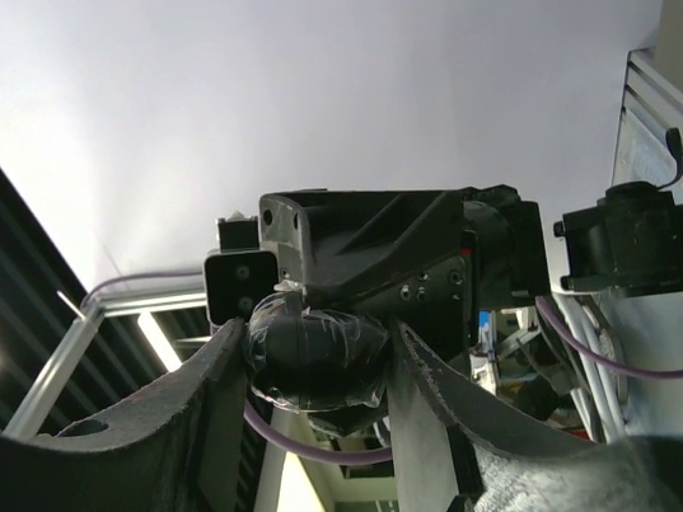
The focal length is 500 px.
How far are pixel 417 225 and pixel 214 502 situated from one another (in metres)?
0.101

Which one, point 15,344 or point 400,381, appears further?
point 15,344

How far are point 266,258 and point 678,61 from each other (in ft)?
1.609

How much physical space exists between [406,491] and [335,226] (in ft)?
0.374

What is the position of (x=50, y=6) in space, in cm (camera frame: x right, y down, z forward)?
(-35.7, -30.6, 60.3)

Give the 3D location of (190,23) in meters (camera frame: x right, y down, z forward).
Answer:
(-0.186, -0.286, 0.609)

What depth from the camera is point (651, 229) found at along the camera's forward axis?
0.377 m

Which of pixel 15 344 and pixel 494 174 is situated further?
pixel 15 344

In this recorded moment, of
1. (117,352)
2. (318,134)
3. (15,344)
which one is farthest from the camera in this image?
(117,352)

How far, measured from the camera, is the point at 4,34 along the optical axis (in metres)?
0.627

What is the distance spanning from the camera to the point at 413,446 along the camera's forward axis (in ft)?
0.351

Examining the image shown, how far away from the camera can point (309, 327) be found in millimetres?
126

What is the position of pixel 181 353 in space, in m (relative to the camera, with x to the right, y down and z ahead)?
(-1.045, 0.638, 3.220)

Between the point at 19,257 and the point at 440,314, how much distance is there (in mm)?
2450

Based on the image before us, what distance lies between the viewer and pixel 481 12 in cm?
59.0

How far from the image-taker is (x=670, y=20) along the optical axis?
20.23 inches

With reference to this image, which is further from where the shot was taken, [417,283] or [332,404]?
[417,283]

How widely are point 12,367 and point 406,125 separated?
215.3cm

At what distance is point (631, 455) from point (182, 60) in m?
0.695

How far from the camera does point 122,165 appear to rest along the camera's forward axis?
0.747 metres

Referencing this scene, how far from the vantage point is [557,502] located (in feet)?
0.163

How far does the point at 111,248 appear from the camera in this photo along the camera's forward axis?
0.859 m

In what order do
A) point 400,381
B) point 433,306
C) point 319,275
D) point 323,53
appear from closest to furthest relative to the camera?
point 400,381 < point 319,275 < point 433,306 < point 323,53
